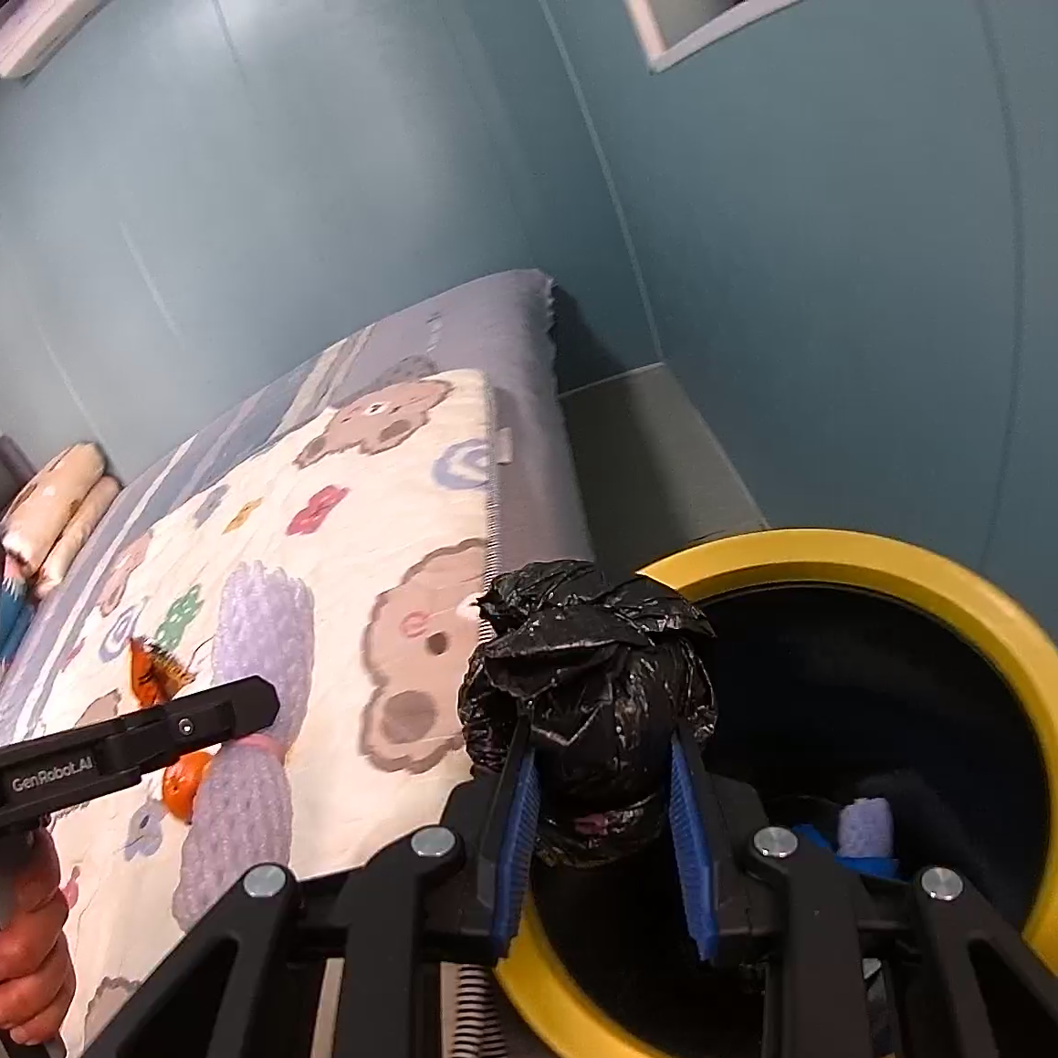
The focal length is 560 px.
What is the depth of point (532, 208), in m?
1.330
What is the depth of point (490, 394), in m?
0.652
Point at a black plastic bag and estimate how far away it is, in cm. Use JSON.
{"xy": [602, 669], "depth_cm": 11.5}
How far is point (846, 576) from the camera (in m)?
0.267
